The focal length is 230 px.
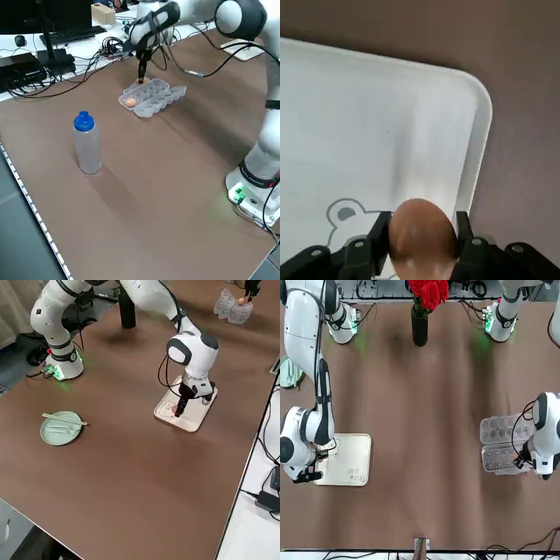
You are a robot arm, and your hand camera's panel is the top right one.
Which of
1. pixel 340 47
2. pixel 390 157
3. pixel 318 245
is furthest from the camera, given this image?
pixel 390 157

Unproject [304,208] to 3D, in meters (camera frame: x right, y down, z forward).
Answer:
(-0.096, 0.057, 0.195)

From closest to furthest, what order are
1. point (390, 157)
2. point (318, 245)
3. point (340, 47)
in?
point (318, 245) → point (340, 47) → point (390, 157)

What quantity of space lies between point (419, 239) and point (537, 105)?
147mm

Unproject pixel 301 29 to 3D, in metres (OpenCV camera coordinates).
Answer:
(-0.081, -0.076, 0.161)

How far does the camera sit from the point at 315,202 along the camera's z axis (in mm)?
194

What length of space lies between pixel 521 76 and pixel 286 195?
215 millimetres

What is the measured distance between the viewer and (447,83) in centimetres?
17.5

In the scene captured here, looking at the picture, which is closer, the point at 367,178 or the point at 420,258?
the point at 420,258

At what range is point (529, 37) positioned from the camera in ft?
0.566

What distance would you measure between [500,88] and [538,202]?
0.396 ft

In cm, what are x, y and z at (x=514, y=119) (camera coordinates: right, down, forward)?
(8.2, -1.8, 19.0)

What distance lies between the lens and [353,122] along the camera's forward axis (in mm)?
179

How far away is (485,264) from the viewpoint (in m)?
0.086

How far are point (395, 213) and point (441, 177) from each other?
6.3 centimetres

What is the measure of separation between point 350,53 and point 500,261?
6.15 inches

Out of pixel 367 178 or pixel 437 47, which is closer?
pixel 437 47

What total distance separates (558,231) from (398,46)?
0.239 meters

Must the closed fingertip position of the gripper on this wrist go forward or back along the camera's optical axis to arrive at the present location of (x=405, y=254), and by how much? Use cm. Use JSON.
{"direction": "back", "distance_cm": 2.8}

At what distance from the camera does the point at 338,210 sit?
0.198 metres

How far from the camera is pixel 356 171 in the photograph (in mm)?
190

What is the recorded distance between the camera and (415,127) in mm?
183

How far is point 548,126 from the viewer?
0.636ft

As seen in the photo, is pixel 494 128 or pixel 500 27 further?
pixel 494 128

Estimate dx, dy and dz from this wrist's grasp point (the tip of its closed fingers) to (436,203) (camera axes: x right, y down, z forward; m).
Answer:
(0.011, 0.002, 0.048)

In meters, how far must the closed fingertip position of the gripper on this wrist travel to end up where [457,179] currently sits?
0.056

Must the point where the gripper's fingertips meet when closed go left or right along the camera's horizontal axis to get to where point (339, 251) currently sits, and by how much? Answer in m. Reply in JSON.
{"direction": "left", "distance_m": 0.042}
